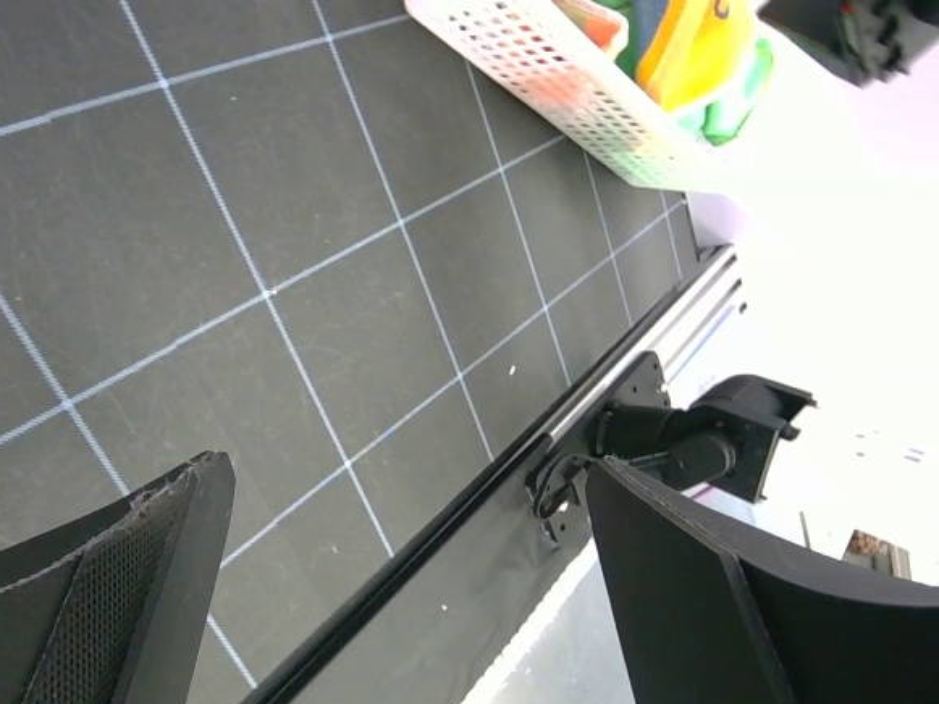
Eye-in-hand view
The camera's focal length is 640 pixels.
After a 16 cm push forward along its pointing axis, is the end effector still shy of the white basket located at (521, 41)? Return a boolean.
true
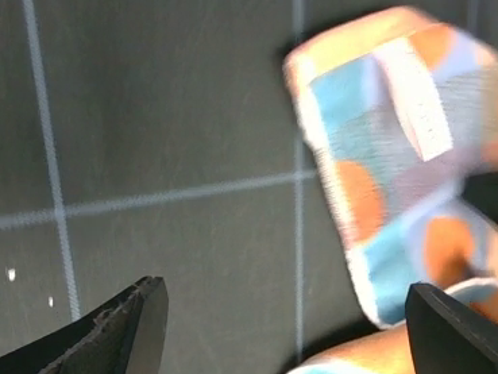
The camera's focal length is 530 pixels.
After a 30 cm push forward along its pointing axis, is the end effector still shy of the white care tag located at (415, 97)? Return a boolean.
false
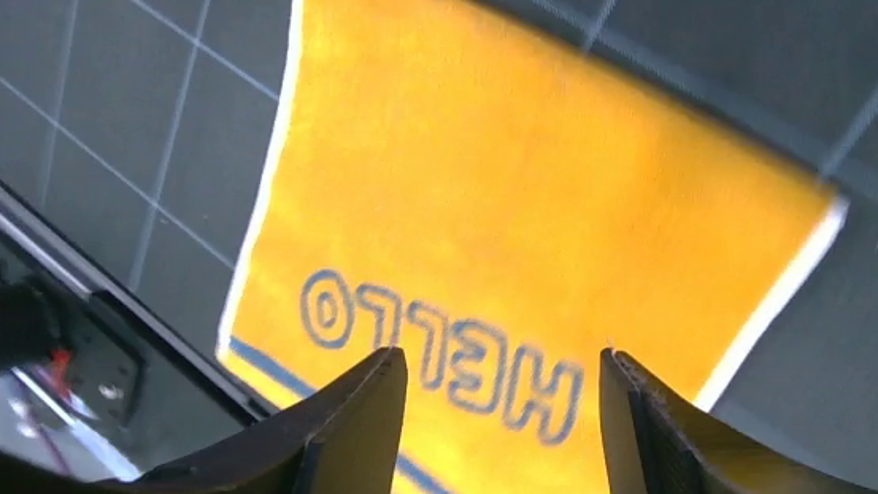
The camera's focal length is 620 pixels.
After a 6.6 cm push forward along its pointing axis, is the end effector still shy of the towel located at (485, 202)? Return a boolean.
true
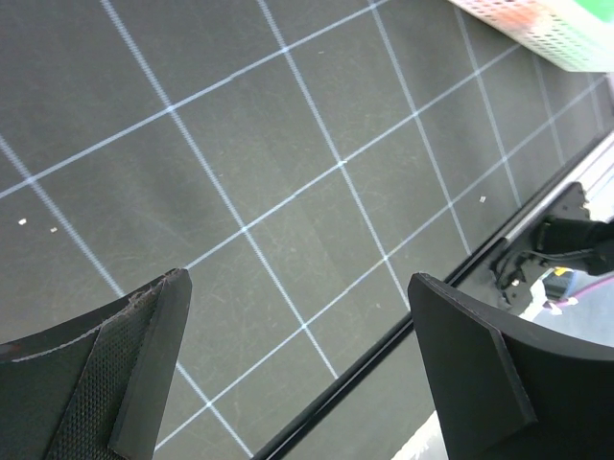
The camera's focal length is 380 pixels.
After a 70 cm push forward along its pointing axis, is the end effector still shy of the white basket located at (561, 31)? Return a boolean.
false
